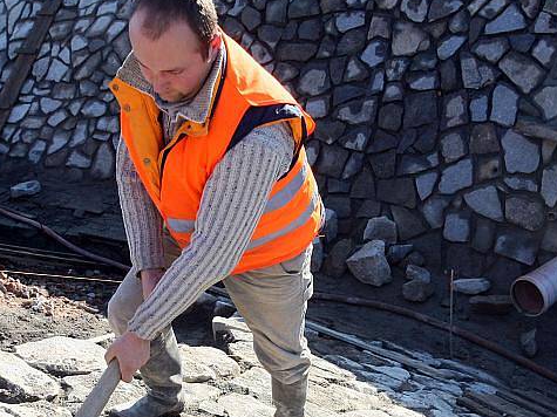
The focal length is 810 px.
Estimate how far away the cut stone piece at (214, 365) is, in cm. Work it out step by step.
Endpoints: (182, 367), (240, 367)
True size ≈ 31.8 cm
Size in the image = 240 - 182 = 58 px
Distance = focal length × true size / size in the image = 810 × 31.8 / 58 = 444.1 cm
